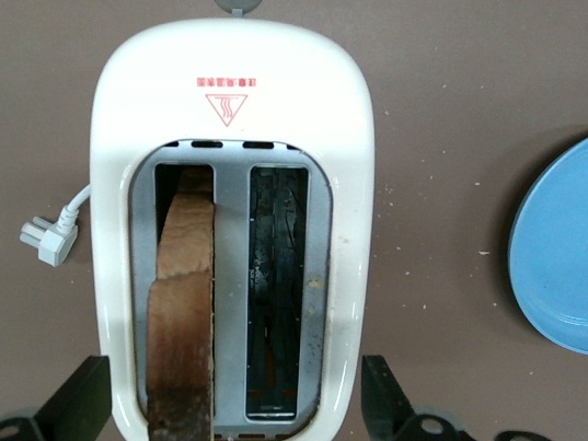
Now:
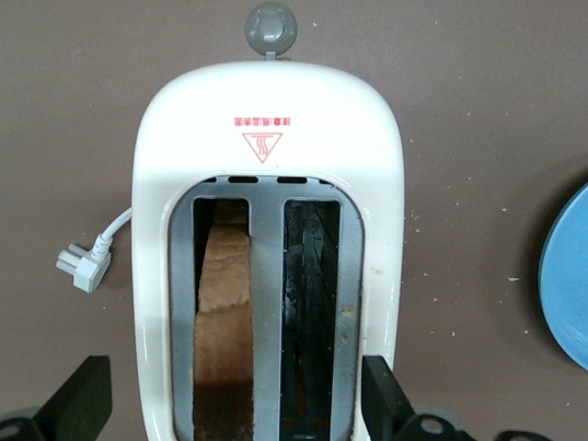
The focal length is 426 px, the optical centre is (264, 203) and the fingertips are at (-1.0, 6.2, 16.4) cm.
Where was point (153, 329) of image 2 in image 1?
[114, 300]
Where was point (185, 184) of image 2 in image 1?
[145, 148]
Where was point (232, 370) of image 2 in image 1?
[187, 339]
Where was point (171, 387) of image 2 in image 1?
[134, 360]
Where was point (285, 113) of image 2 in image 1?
[250, 74]
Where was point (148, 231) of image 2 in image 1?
[107, 197]
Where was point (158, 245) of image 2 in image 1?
[117, 213]
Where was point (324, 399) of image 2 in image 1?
[293, 371]
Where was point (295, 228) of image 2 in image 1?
[267, 200]
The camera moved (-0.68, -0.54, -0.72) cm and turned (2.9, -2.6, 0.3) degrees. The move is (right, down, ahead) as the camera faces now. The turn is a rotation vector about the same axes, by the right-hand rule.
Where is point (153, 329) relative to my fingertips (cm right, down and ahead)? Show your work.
Match in image 1: (114, 300)
Lens distortion: small
With the camera's turn undone = (114, 300) rotated by (-2.9, 2.6, -0.3) degrees = (134, 322)
Parallax in x = 134 - 153 = -19 px
Pixels from centre = 134 - 264 = -130 px
Depth = (focal length * move right - pixels from centre * move ahead) / parallax = (426 * (-0.68) - (-130) * (-0.72)) / (-19) = (-289.68 - 93.6) / (-19) = -383.28 / (-19) = 20.2 cm
Right of the camera = (x - centre x) * depth / focal length = (153 - 264) * 20.2 / 426 = -5.3 cm
Down from the camera = (y - centre y) * depth / focal length = (329 - 203) * 20.2 / 426 = 6.0 cm
From the fingertips = (right, down, depth) - fingertips = (-5.3, 6.0, 20.2) - (-1.0, 6.2, 16.4) = (-4.3, -0.2, 3.8) cm
Between the fingers? no
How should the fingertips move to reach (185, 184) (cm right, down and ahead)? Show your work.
Match in image 1: (145, 148)
Lens distortion: small
With the camera's turn undone = (145, 148) rotated by (-2.9, 2.6, -0.3) degrees = (166, 171)
Parallax in x = 166 - 185 = -19 px
Pixels from centre = 166 - 264 = -98 px
Depth = (focal length * move right - pixels from centre * move ahead) / parallax = (426 * (-0.68) - (-98) * (-0.72)) / (-19) = (-289.68 - 70.56) / (-19) = -360.24 / (-19) = 19.0 cm
Right of the camera = (x - centre x) * depth / focal length = (185 - 264) * 19.0 / 426 = -3.5 cm
Down from the camera = (y - centre y) * depth / focal length = (184 - 203) * 19.0 / 426 = -0.8 cm
From the fingertips = (right, down, depth) - fingertips = (-3.5, -0.8, 19.0) - (-1.0, 6.2, 16.4) = (-2.5, -7.0, 2.6) cm
Between the fingers? no
